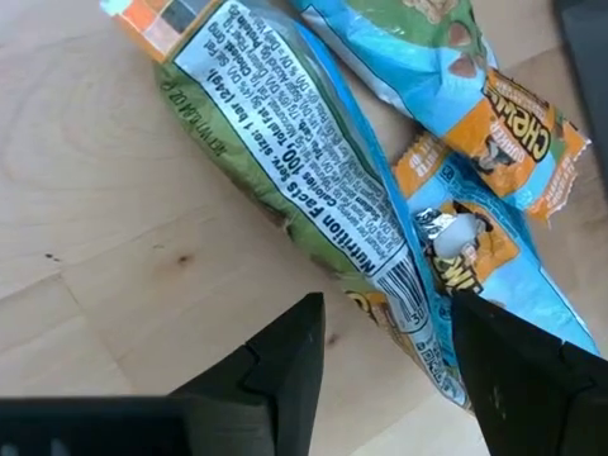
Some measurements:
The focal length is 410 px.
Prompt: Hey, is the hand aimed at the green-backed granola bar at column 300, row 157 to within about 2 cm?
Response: no

